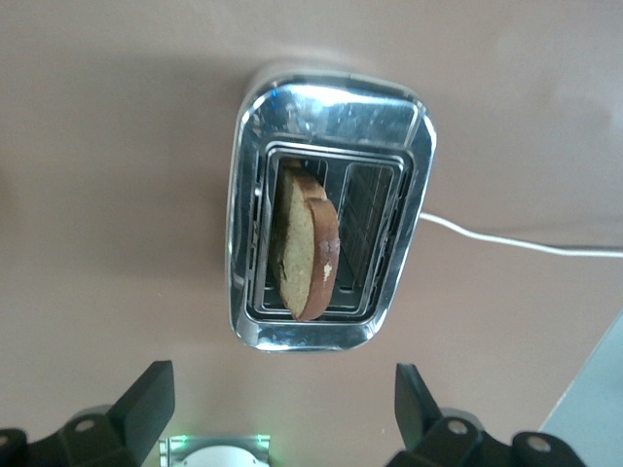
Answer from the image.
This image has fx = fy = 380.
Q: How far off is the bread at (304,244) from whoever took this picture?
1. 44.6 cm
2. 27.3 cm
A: 2
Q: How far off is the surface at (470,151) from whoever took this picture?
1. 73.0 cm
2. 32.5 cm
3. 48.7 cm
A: 3
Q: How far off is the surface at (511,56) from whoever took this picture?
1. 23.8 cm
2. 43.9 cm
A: 2
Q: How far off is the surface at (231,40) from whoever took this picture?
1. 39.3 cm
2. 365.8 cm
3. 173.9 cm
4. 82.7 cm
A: 1
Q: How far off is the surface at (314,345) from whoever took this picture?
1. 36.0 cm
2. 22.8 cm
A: 1
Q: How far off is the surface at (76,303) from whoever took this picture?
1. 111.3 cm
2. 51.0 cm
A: 2
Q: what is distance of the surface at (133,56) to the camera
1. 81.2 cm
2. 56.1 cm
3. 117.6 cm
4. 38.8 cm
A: 4
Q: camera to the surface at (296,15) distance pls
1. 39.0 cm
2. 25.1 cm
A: 1
